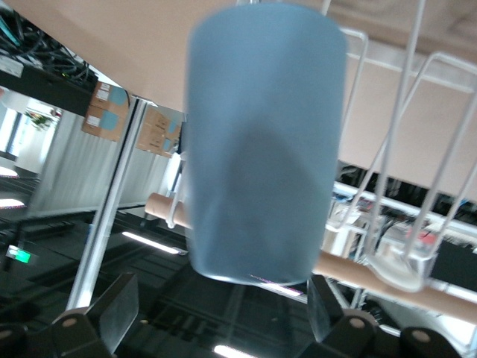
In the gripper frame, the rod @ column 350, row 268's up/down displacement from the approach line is 12 mm up.
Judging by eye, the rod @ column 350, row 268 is 166 mm from the camera.
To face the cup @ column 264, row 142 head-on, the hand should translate 19 mm to the right and 82 mm up.
